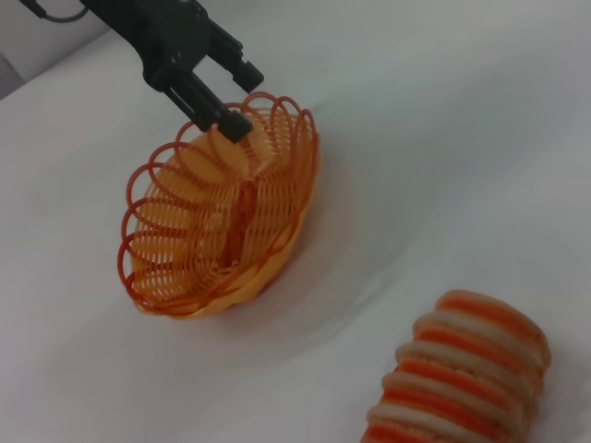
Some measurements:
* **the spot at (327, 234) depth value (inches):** 13
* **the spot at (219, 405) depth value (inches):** 11
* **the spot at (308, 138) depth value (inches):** 14
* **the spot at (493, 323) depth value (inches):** 9
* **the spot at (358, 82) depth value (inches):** 18
